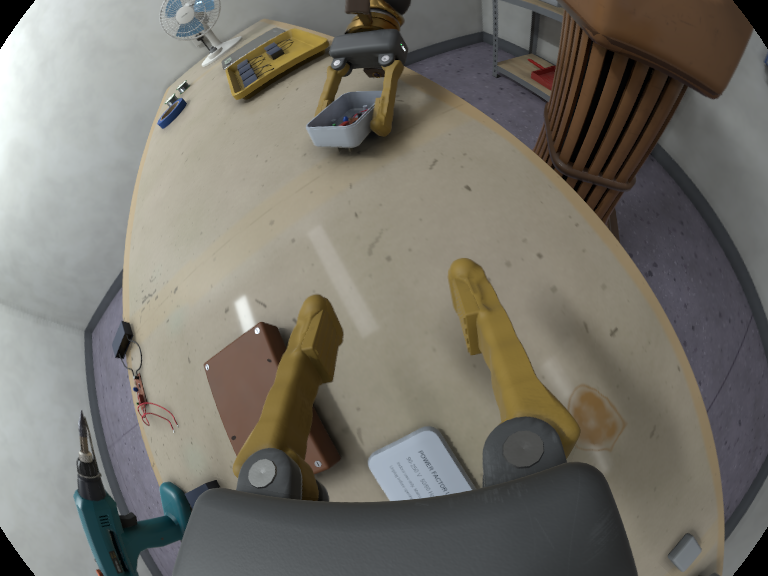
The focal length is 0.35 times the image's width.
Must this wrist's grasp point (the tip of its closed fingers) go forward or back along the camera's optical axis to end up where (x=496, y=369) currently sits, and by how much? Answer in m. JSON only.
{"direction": "back", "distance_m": 0.063}

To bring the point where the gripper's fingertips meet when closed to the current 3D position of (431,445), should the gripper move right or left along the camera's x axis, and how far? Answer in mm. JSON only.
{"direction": "right", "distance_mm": 30}

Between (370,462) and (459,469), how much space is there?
6.6 centimetres

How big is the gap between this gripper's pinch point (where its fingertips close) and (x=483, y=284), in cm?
4.7

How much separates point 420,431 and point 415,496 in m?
0.05

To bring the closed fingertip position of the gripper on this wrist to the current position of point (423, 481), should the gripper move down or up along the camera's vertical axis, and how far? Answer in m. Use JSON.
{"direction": "down", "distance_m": 0.134}

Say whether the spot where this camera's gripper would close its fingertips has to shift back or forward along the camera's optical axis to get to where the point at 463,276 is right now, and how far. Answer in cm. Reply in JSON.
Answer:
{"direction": "back", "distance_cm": 2.1}

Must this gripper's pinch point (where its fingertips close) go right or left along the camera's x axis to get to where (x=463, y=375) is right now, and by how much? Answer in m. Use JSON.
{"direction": "right", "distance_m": 0.055}

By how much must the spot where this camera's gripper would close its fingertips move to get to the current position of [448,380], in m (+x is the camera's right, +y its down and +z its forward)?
(0.044, 0.061, 0.055)

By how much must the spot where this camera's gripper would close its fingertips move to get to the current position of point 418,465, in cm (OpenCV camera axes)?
(2.1, 12.1, 3.3)

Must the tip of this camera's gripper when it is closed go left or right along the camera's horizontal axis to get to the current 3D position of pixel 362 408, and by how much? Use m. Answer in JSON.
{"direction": "left", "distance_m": 0.021}

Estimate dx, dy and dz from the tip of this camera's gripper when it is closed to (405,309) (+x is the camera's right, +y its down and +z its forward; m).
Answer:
(0.013, 0.009, 0.078)

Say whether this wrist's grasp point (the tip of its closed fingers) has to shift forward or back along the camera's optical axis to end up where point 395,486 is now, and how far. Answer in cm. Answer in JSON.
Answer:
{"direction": "forward", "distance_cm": 3.1}

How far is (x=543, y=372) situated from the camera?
0.17 metres

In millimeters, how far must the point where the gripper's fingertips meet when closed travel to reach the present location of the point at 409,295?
82

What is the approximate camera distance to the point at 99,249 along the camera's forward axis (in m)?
1.20

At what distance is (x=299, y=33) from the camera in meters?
0.45

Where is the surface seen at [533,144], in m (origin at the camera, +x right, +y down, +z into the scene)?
(0.726, -0.697, 1.059)

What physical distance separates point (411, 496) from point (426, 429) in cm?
5.7

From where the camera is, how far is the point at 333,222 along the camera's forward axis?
25.4cm
